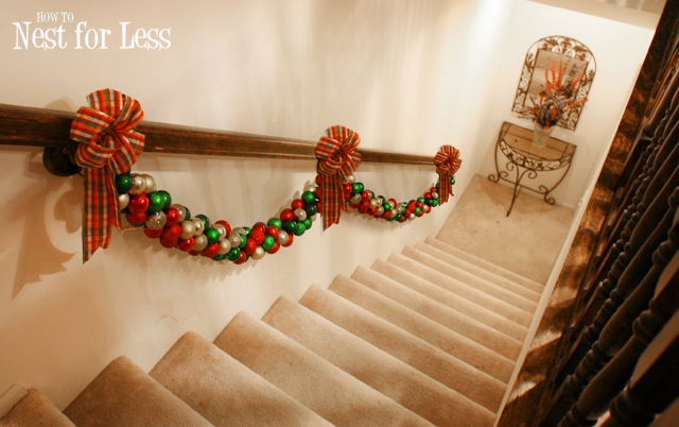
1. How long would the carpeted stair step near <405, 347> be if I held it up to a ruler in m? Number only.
0.95
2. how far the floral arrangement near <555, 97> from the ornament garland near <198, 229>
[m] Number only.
3.61
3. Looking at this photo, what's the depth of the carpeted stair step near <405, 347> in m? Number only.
2.62
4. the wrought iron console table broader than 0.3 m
yes
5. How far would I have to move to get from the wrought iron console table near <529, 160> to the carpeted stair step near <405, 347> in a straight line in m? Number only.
2.78
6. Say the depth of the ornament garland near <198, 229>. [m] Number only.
2.07
